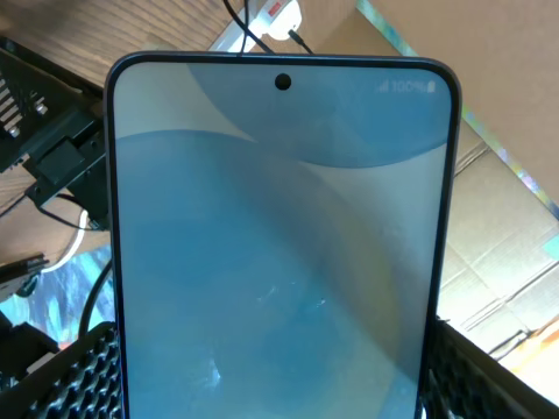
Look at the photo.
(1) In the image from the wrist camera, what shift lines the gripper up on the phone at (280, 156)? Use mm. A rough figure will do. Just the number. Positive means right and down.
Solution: (+5, -47)
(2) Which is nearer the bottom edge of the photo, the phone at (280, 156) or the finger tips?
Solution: the finger tips
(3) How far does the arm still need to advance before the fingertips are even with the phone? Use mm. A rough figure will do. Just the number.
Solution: 6
